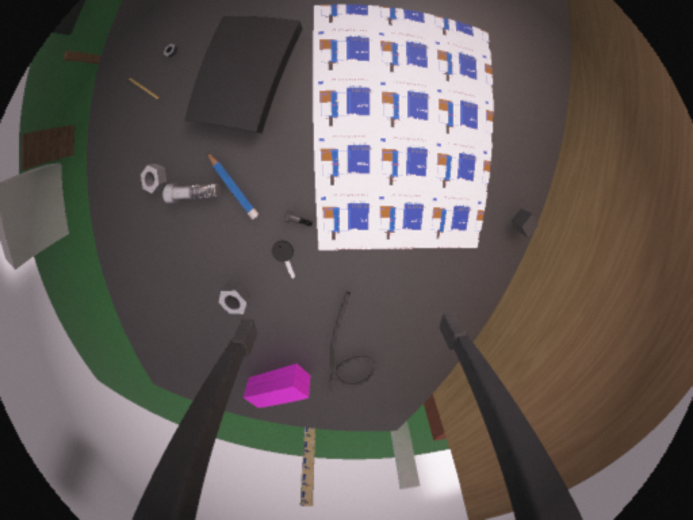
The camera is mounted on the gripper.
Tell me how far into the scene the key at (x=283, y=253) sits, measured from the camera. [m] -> 0.271 m
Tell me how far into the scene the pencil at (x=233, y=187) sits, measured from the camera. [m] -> 0.226 m
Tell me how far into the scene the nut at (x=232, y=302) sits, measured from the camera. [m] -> 0.296 m
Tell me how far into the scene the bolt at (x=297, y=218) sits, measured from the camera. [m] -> 0.246 m
